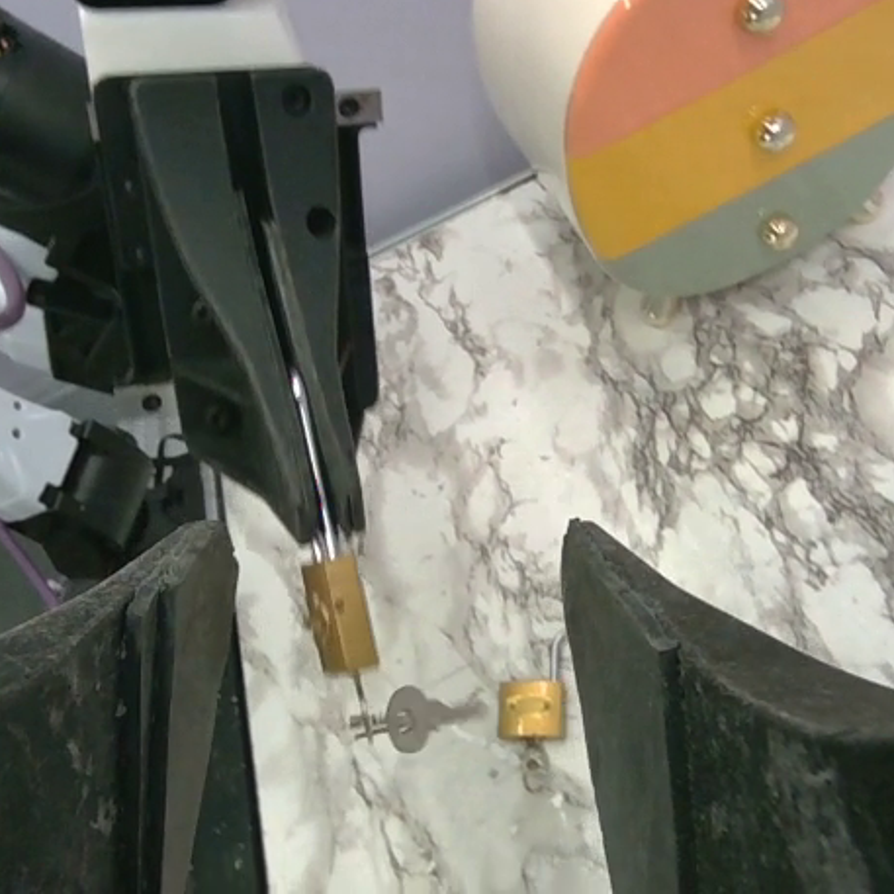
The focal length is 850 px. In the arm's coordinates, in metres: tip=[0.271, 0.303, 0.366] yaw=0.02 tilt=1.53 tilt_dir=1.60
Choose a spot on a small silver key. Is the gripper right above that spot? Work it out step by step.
Small silver key: pixel (403, 715)
Going straight down, the gripper lands at: (665, 880)
Offset right in the image ≈ -0.139 m
Offset up in the image ≈ 0.101 m
Image right, in the arm's axes = (cos(yaw), sin(yaw)) = (cos(0.02), sin(0.02)) = (1.000, 0.020)
Image up, in the arm's axes = (-sin(yaw), cos(yaw)) = (-0.020, 1.000)
Move = offset right × image right + offset up × image up = -0.139 × (1.000, 0.020) + 0.101 × (-0.020, 1.000) = (-0.141, 0.098) m
New position = tip + move = (0.271, 0.303) + (-0.141, 0.098) = (0.130, 0.401) m
Length of the move = √((-0.141)² + 0.098²) = 0.172 m
Lined up (within 0.02 m)? 0.172 ≥ 0.02, so no
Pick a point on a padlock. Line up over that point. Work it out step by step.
Padlock: pixel (341, 613)
Going straight down, the gripper lands at: (665, 880)
Offset right in the image ≈ -0.027 m
Offset up in the image ≈ 0.006 m
Image right, in the arm's axes = (cos(yaw), sin(yaw)) = (cos(0.02), sin(0.02)) = (1.000, 0.020)
Image up, in the arm's axes = (-sin(yaw), cos(yaw)) = (-0.020, 1.000)
Move = offset right × image right + offset up × image up = -0.027 × (1.000, 0.020) + 0.006 × (-0.020, 1.000) = (-0.027, 0.005) m
New position = tip + move = (0.271, 0.303) + (-0.027, 0.005) = (0.244, 0.308) m
Length of the move = √((-0.027)² + 0.005²) = 0.027 m
Lined up before the move (within 0.02 m)? 0.027 ≥ 0.02, so no
